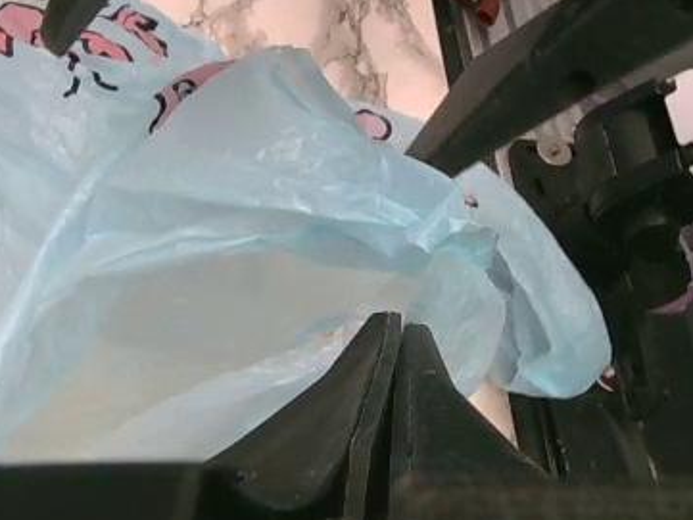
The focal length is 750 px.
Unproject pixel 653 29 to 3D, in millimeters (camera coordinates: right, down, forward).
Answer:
(64, -48, 151)

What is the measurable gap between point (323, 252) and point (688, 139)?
291mm

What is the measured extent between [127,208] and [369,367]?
11.1cm

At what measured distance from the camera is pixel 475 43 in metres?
0.62

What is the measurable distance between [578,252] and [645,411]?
117mm

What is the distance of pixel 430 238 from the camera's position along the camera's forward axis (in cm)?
17.3

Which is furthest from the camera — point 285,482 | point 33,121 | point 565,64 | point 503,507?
point 33,121

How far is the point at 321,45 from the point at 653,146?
275mm

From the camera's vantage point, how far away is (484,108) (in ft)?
0.58

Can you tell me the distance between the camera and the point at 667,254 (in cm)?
44.0

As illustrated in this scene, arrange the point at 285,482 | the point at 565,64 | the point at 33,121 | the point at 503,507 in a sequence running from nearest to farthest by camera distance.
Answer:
the point at 503,507
the point at 285,482
the point at 565,64
the point at 33,121

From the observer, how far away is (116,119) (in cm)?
23.7

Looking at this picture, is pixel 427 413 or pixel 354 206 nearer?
pixel 427 413

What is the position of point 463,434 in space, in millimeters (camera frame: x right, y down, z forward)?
(14, 20, 86)

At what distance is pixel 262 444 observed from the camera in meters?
0.09

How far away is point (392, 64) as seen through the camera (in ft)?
1.92

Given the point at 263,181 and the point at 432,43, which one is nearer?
the point at 263,181

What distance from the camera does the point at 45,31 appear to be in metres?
0.19

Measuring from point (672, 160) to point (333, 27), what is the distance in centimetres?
30.0

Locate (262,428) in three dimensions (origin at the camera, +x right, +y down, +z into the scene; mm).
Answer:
(-10, 20, 92)

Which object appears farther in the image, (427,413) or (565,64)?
(565,64)

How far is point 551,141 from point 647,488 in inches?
22.53

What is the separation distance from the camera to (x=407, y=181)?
17.4 centimetres
